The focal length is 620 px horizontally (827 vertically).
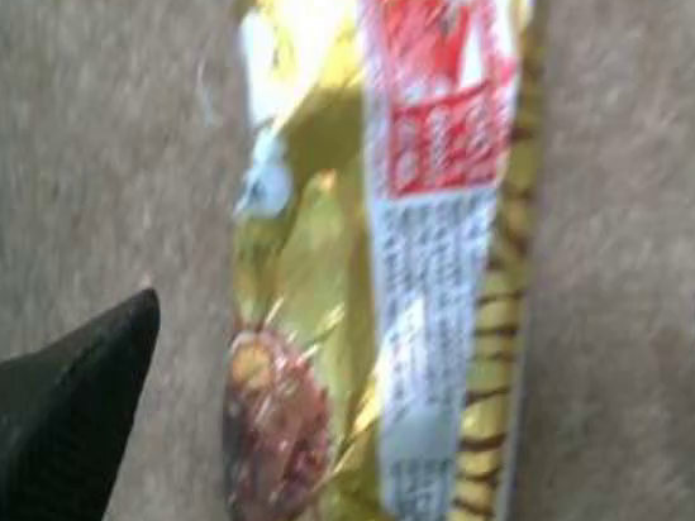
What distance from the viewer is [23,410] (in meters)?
0.085

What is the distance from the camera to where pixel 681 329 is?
159mm

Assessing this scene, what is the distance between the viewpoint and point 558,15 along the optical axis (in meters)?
0.173

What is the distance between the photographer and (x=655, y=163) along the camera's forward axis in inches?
6.63

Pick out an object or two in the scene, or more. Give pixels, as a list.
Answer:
- red-and-white label (388, 324)

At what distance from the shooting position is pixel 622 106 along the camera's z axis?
0.170 meters

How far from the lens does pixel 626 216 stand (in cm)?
16.9

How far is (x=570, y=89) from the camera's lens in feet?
0.565
